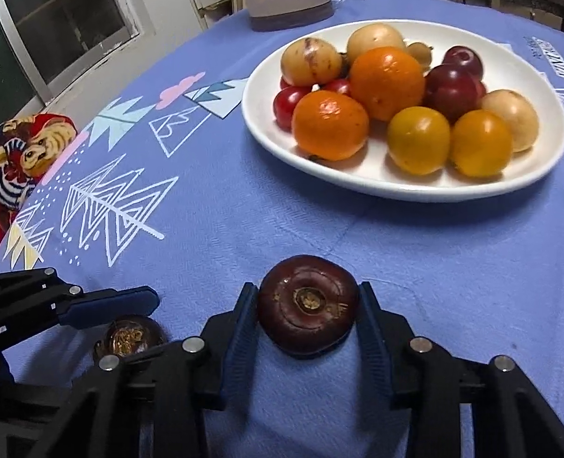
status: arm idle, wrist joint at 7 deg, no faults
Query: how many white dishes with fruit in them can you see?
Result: Just one
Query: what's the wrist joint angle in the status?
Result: The wrist joint is at 7 degrees.
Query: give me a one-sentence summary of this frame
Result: A black gripper is closing around a dark, round, glossy fruit-like object on a blue patterned cloth, with a white dish of assorted fruit behind it.
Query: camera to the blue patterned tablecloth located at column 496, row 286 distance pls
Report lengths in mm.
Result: Roughly 111 mm
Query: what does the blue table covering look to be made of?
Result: Fabric, by the look of it
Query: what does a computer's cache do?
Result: It keeps recently or often used data close at hand so it can be fetched faster.
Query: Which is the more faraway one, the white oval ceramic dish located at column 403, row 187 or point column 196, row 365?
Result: The white oval ceramic dish located at column 403, row 187
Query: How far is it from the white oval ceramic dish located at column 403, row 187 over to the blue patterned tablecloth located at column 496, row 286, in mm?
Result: Roughly 71 mm
